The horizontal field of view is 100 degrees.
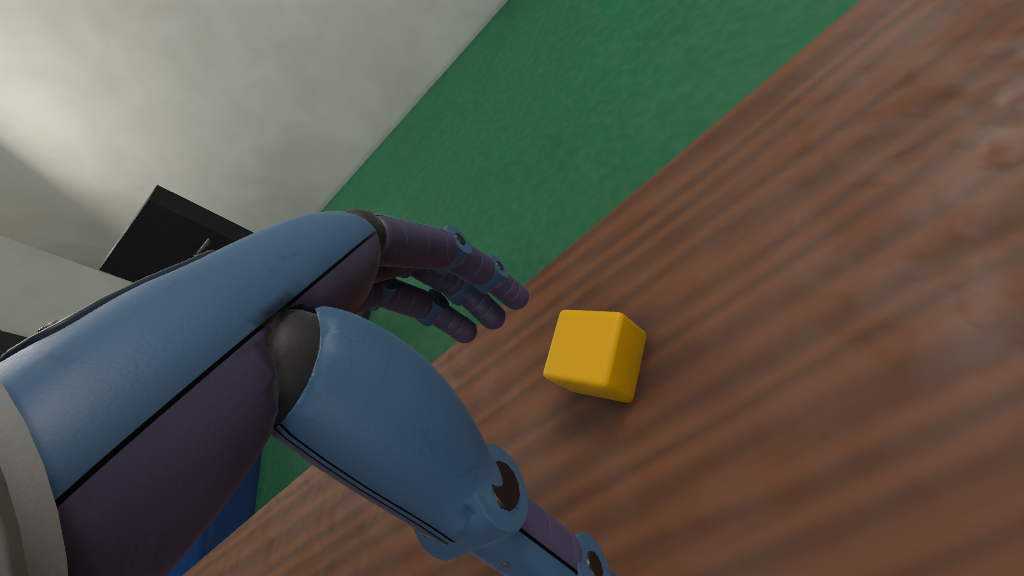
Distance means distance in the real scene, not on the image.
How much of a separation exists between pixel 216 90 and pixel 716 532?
3658mm

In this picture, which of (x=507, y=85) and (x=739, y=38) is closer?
(x=739, y=38)

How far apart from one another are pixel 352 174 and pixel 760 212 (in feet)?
11.990

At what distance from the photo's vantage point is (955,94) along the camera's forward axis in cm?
24.1

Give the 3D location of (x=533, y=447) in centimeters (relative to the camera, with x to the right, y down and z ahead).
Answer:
(1.6, 11.6, 31.7)

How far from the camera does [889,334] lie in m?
0.214

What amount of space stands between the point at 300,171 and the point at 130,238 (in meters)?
1.809

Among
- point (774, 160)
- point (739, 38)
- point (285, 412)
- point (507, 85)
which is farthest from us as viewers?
point (507, 85)

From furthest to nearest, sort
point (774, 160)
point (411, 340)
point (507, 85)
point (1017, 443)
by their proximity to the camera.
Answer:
point (507, 85), point (411, 340), point (774, 160), point (1017, 443)

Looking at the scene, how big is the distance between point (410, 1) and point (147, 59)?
165.7 cm

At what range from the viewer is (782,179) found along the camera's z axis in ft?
0.932

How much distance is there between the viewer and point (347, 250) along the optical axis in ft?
0.351

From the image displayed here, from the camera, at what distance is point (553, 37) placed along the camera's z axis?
2.367 meters

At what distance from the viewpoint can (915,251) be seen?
0.222 meters

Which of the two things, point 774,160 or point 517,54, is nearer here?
point 774,160

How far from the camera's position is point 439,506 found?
0.091m

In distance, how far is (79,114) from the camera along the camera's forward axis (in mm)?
2756

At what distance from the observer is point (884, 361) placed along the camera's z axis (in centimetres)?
21.1

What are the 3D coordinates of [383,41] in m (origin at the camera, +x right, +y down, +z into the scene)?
(-0.878, -1.684, 2.967)

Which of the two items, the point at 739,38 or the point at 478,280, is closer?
the point at 478,280

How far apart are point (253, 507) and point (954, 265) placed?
278.2 cm

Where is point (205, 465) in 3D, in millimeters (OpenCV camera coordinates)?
(-43, 25, 61)

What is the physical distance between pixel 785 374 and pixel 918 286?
74 mm
